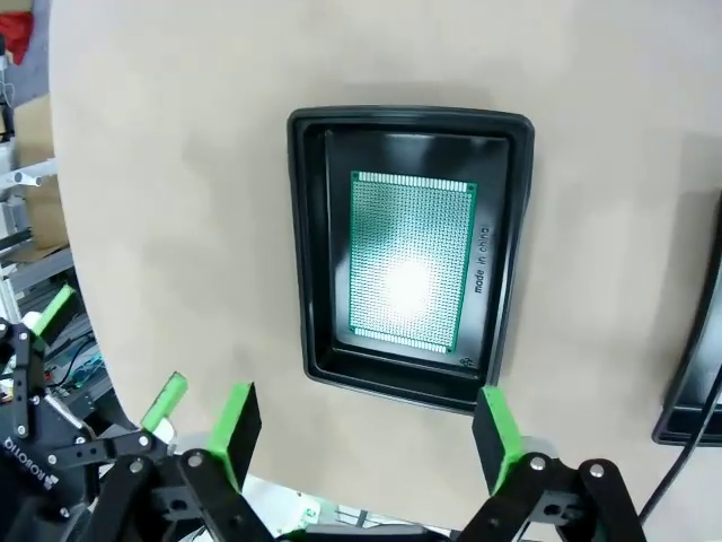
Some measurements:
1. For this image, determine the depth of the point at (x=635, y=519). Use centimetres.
About 6.4 cm.
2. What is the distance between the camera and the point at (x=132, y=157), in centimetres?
About 31.9 cm.
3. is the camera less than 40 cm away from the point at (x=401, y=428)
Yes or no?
Yes.
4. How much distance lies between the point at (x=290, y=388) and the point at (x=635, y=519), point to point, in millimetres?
About 316 mm.
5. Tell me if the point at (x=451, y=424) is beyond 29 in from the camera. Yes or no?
No.
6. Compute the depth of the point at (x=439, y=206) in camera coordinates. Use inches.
About 9.7 in.
